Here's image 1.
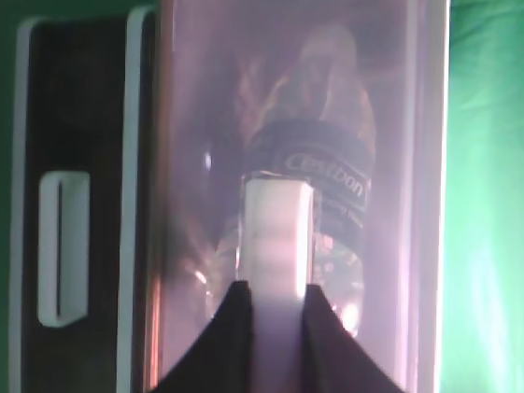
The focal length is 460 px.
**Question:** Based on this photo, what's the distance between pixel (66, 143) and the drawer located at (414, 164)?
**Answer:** Approximately 24.9 cm

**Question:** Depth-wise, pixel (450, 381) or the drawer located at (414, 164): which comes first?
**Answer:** The drawer located at (414, 164)

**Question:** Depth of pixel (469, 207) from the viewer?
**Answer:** Approximately 45.2 cm

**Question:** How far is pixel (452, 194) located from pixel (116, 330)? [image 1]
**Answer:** Approximately 33.2 cm

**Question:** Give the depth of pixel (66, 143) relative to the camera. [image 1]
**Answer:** Approximately 34.7 cm

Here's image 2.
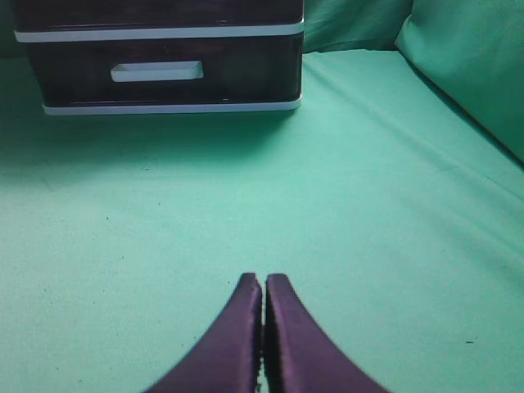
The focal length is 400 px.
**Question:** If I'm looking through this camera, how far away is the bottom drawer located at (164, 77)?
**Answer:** Approximately 46.3 cm

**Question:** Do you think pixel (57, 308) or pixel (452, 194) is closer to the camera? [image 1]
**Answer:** Pixel (57, 308)

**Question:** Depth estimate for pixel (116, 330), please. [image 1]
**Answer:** Approximately 33.4 cm

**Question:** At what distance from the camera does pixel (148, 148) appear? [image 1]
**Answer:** Approximately 32.6 cm

